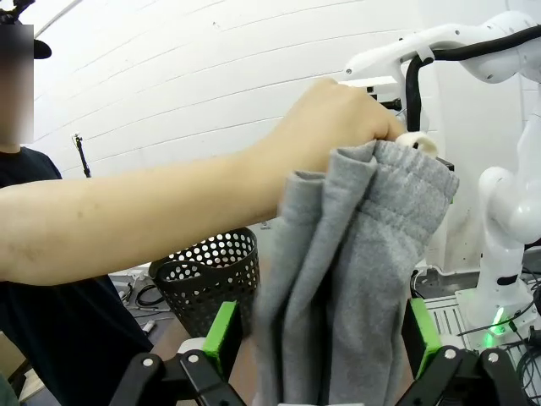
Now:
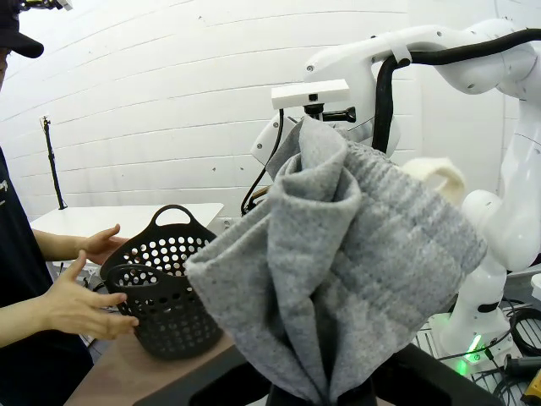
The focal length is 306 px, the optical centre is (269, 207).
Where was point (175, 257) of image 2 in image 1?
[215, 253]
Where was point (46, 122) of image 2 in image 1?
[78, 139]
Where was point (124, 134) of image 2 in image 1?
[155, 143]
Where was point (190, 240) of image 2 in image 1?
[228, 236]
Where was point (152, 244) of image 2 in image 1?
[194, 243]
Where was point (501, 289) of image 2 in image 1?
[520, 262]
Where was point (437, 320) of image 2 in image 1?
[463, 295]
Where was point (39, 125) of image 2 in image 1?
[71, 142]
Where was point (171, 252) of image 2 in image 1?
[211, 249]
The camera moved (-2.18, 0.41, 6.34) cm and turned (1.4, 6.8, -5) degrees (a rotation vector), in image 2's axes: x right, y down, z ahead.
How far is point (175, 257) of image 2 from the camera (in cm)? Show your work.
Match in image 1: (215, 253)
Lens distortion: small
Without the rotation = (215, 253) rotated by (-1.4, -6.8, 5) degrees = (172, 255)
Shift in x = 172 - 175 = -3 px, too small to triangulate
Depth ~ 66.3 cm
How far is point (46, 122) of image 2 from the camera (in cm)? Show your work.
Match in image 1: (78, 139)
Lens distortion: too large to triangulate
Depth ~ 143.7 cm
